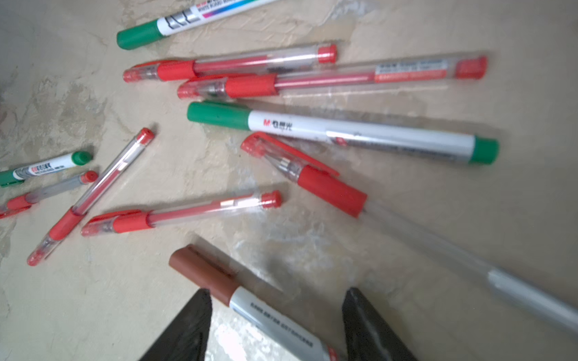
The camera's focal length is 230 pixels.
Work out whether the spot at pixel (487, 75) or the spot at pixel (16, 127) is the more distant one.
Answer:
spot at pixel (16, 127)
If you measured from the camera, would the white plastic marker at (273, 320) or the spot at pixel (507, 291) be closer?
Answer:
spot at pixel (507, 291)
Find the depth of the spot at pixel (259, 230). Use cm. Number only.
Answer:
11.9
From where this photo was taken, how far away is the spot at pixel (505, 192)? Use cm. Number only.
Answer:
8.8
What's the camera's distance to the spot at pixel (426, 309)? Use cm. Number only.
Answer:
9.2
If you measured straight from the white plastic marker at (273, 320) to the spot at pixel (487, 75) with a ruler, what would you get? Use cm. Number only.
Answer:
12.9
